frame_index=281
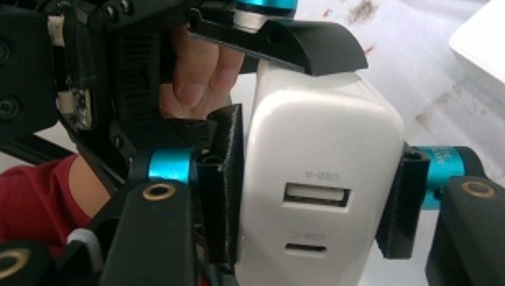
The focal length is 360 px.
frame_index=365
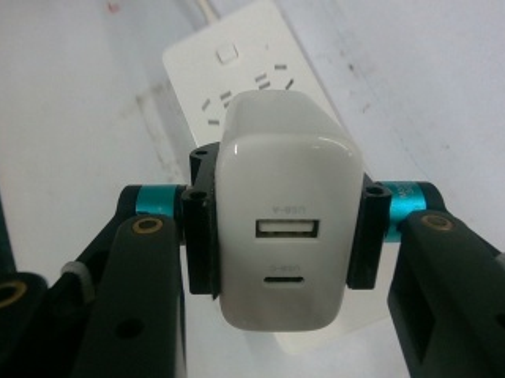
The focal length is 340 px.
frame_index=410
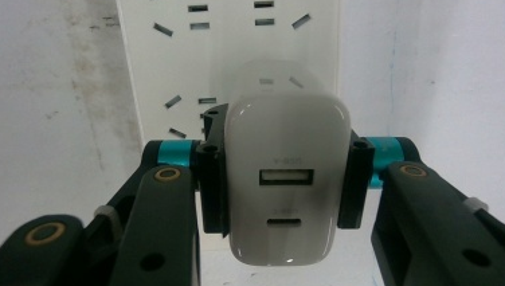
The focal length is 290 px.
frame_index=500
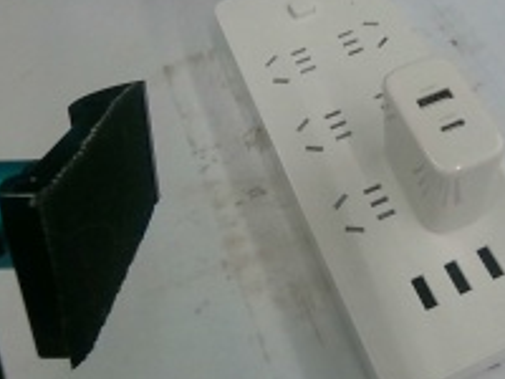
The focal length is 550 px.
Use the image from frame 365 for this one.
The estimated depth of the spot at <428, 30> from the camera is 9.2 inches.
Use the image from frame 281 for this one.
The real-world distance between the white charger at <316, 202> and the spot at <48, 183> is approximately 14.6 inches.
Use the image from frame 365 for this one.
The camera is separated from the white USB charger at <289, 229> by 3.3 inches.
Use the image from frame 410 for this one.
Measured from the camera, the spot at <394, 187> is 2.9 inches away.
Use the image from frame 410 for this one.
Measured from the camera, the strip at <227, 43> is 4.5 inches away.
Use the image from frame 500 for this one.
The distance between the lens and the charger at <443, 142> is 7.0 inches.
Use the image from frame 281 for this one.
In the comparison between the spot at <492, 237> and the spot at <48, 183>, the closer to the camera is the spot at <492, 237>.
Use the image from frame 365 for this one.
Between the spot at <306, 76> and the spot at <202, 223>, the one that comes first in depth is the spot at <202, 223>.
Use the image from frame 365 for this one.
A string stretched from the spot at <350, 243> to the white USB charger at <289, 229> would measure 0.7 inches.
